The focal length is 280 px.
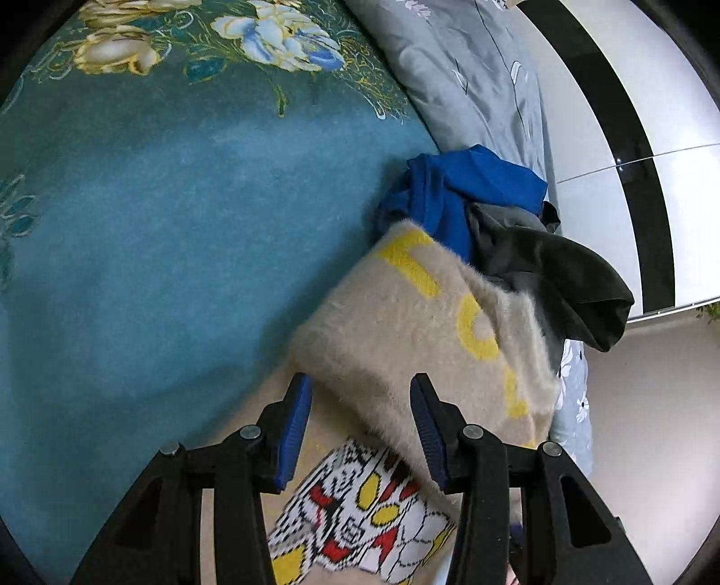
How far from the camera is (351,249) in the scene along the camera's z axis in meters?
0.22

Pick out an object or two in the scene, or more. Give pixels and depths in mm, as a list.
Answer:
- dark grey garment (563,275): 245 mm

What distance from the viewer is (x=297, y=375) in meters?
0.12

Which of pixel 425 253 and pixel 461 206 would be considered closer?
pixel 425 253

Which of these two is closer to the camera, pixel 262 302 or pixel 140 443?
pixel 140 443

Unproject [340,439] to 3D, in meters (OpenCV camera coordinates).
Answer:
(-0.012, 0.086, 0.165)

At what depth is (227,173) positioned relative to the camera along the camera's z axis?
6.10 inches

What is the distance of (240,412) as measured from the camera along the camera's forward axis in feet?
0.44

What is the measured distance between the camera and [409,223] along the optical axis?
0.20m

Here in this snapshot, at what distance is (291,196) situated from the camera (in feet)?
0.62

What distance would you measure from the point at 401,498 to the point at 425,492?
1.22 inches

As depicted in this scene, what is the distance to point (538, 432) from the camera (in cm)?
23.1

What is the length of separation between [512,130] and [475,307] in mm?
582

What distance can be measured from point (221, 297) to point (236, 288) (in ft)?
0.04

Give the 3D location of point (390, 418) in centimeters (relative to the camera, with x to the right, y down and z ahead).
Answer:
(1.9, 6.5, 15.4)

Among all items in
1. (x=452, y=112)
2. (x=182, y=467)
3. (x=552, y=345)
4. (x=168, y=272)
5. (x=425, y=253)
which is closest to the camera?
(x=182, y=467)

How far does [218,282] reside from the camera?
5.65 inches

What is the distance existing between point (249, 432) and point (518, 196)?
418 millimetres
